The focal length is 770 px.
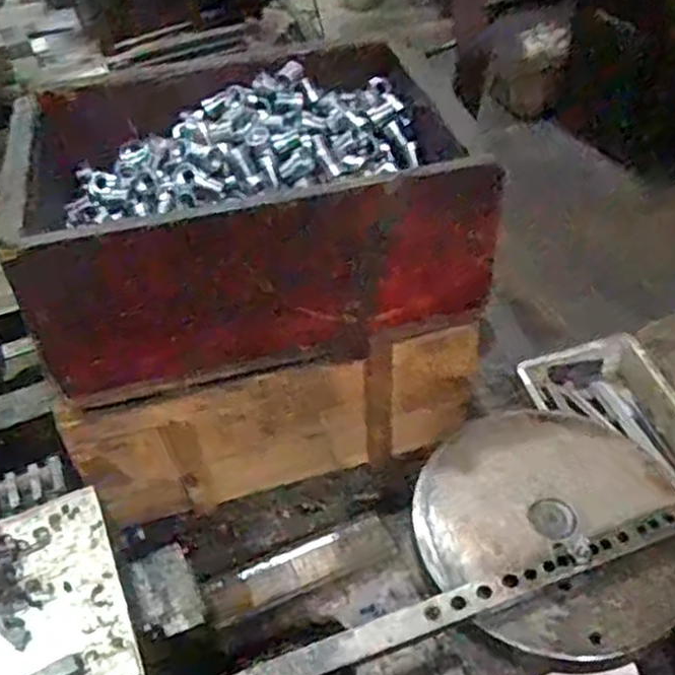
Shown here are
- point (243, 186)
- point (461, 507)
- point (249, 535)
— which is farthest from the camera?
point (249, 535)

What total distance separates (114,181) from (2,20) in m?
0.88

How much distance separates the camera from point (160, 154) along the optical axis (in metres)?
0.63

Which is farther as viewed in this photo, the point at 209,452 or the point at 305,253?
the point at 209,452

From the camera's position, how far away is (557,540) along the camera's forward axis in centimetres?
52.3

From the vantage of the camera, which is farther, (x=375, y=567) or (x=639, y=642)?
(x=375, y=567)

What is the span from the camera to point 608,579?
49.6 cm

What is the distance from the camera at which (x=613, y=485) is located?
54.4 cm

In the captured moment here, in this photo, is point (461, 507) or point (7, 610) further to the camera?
point (461, 507)

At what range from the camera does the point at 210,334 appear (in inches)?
22.89

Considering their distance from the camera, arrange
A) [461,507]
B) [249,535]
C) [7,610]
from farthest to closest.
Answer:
1. [249,535]
2. [461,507]
3. [7,610]

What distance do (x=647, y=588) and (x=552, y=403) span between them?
27.2 cm

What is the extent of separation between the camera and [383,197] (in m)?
0.53

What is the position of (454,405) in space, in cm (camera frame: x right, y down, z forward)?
(10.8, 6.3, 70.8)

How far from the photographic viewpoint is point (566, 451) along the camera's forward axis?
1.863 ft

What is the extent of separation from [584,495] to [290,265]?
26.4 cm

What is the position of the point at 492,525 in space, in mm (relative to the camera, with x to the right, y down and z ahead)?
(107, 129, 529)

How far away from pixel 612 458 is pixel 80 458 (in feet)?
1.35

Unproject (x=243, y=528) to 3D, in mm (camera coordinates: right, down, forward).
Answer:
(-85, 172, 691)

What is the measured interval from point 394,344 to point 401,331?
16 millimetres

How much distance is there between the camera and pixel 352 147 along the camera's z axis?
0.64 metres

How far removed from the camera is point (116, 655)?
0.43m

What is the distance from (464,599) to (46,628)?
0.25m
